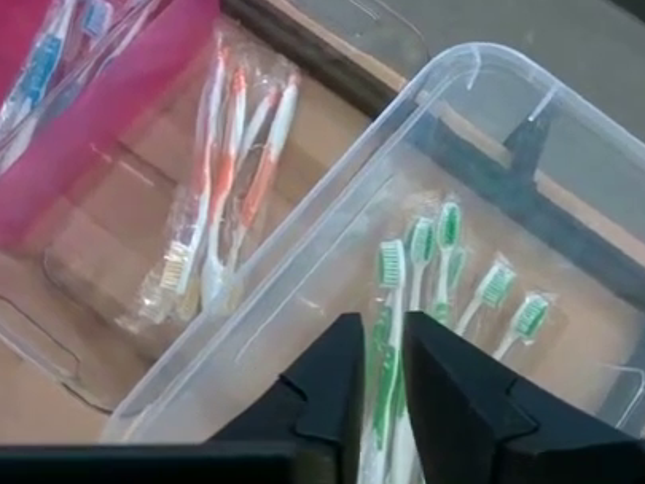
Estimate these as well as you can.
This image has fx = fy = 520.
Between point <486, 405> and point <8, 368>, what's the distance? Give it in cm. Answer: About 35.8 cm apart.
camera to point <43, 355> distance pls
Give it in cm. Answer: Close to 34.2 cm.
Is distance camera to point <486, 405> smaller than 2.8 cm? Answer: No
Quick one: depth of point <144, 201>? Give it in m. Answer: Its depth is about 0.367 m.
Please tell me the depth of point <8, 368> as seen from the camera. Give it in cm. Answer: Depth: 34.0 cm.
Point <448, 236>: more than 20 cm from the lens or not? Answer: Yes
